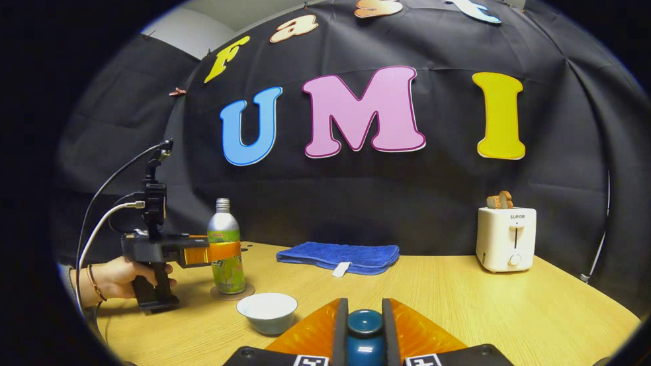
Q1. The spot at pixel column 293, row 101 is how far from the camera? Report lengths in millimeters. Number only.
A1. 708

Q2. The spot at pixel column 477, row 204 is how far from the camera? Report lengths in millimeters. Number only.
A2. 470

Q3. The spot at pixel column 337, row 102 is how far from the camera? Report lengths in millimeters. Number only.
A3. 628

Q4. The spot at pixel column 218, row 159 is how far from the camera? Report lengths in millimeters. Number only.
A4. 896

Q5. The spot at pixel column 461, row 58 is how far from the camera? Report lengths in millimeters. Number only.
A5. 436

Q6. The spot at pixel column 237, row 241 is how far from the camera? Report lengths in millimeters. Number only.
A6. 354

